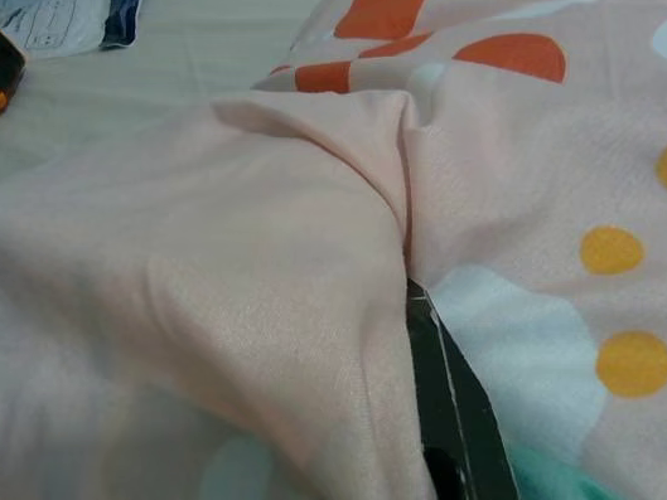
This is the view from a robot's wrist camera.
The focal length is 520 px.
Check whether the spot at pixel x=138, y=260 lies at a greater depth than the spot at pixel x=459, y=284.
no
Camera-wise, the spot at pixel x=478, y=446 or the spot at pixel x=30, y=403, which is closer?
the spot at pixel x=478, y=446
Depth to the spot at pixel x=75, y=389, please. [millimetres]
~88 millimeters
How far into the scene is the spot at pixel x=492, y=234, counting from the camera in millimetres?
~103 millimeters
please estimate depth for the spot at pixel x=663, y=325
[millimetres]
~93 millimeters
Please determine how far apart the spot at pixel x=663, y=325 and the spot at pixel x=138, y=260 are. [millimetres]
~91 millimeters
